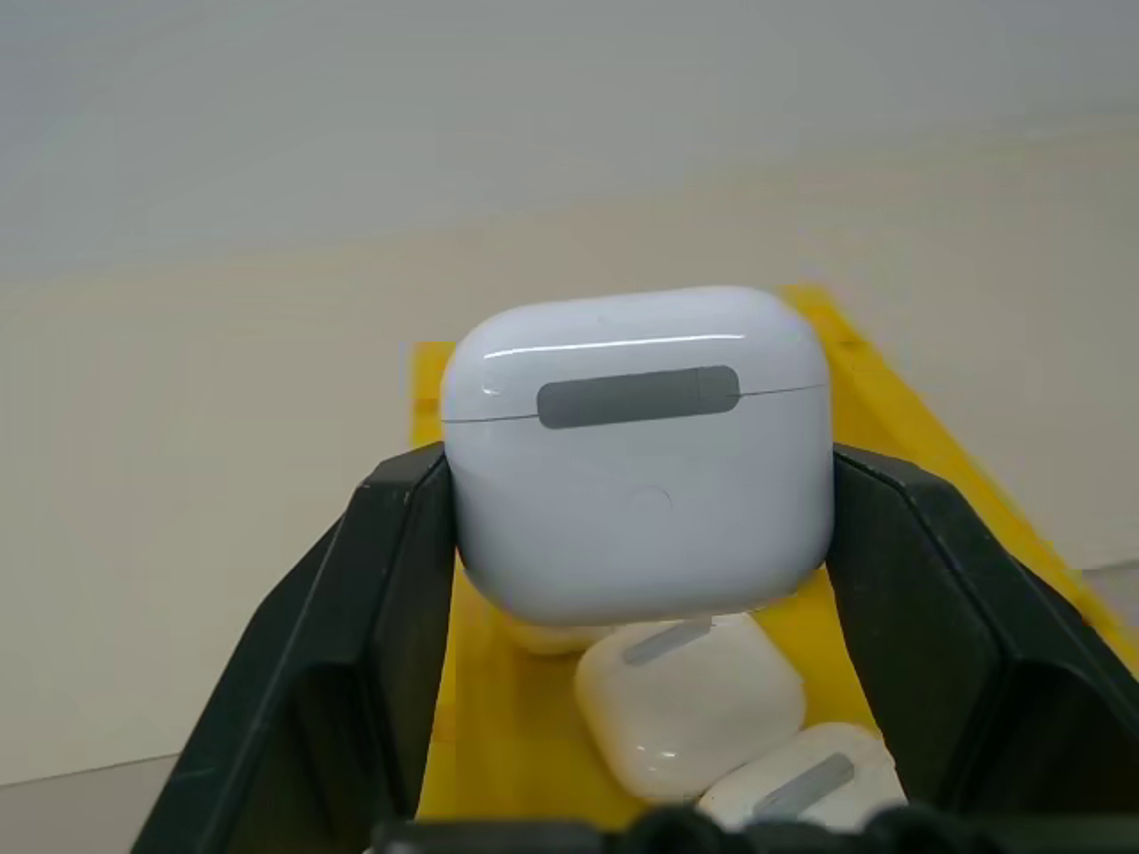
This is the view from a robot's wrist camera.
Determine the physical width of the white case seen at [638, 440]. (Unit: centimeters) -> 4.7
